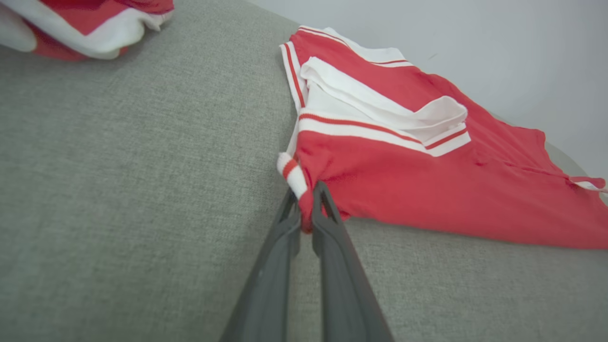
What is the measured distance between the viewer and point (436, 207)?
14.1 centimetres

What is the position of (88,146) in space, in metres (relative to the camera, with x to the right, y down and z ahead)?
(-0.092, -0.007, 0.096)

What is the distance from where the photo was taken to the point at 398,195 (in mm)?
134

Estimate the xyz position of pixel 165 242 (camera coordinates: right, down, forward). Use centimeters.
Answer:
(-5.2, 3.0, 8.8)

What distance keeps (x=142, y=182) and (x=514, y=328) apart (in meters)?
0.207

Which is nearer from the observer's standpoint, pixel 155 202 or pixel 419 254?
pixel 155 202

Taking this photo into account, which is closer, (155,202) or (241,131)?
(155,202)

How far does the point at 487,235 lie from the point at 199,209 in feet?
0.581

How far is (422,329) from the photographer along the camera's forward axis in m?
0.104

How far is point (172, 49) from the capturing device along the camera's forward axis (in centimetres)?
14.9

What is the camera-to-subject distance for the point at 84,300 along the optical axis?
0.234 ft

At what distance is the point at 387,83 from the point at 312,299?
197mm

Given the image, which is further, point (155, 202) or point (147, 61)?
point (147, 61)

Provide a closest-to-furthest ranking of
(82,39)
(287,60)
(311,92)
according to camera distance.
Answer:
1. (82,39)
2. (311,92)
3. (287,60)

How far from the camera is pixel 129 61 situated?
0.131 metres

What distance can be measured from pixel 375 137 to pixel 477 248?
3.81 inches

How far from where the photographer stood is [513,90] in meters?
0.535

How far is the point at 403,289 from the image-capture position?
0.111 meters

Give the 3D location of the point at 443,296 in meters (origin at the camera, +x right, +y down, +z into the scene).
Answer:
(0.072, 0.068, 0.117)

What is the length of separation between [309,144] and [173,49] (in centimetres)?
11.3

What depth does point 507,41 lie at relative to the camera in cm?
44.9

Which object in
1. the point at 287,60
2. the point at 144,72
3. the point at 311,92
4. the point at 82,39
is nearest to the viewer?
the point at 82,39

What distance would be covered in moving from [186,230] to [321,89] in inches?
4.91
